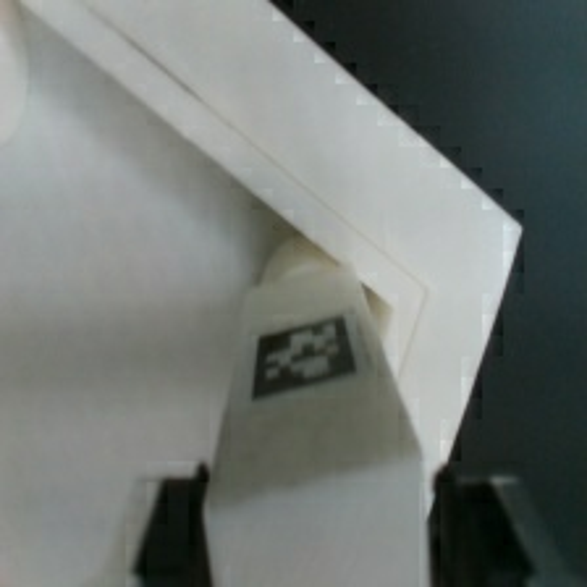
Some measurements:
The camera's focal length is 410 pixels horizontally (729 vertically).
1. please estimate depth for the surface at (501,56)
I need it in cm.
13.7 centimetres
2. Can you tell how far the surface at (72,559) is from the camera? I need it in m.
0.160 metres
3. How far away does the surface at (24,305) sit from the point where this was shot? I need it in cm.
14.5 centimetres
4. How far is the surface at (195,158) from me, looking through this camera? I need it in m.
0.138 metres
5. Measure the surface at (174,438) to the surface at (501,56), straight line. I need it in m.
0.136 metres
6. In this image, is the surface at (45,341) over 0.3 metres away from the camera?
no
